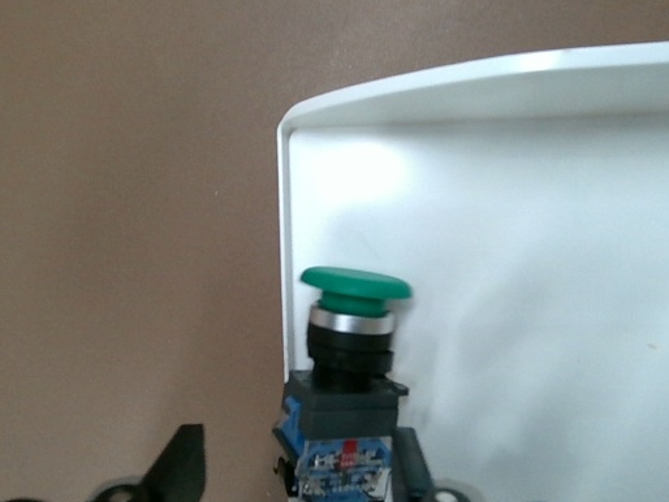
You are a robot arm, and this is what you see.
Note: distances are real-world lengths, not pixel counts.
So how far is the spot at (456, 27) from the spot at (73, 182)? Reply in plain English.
Between the spot at (456, 27) and the spot at (73, 182), the distance is 227 millimetres.
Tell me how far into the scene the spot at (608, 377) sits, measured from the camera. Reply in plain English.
The spot at (608, 377) appears at a camera distance of 189 millimetres.
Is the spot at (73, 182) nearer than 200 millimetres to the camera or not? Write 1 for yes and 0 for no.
0
